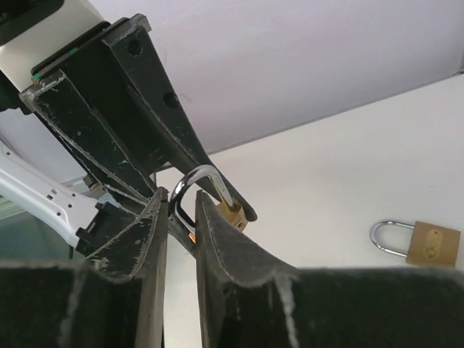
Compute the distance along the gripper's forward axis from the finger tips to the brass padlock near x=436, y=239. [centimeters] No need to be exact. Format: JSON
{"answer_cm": 11}

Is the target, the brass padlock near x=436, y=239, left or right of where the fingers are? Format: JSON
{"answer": "right"}

